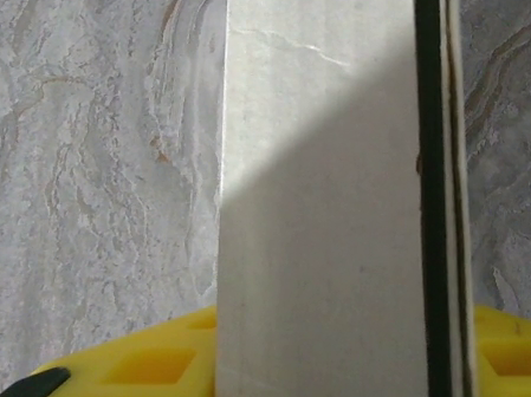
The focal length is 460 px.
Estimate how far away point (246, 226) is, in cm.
6.1
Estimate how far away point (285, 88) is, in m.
0.06
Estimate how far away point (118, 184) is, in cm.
18.6
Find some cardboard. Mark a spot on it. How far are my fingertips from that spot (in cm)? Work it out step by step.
Where the fingertips would meet: pixel (337, 318), depth ≈ 9.3 cm
Cardboard: pixel (322, 317), depth ≈ 5.8 cm
Forward = object depth - fingertip depth = 5.8 - 9.3 = -3.5 cm
Right of the fingertips ≈ -0.2 cm
Down from the fingertips ≈ -1.3 cm
Straight-line distance = √(forward² + right² + down²) = √((-3.5)² + (-0.2)² + (-1.3)²) = 3.7 cm
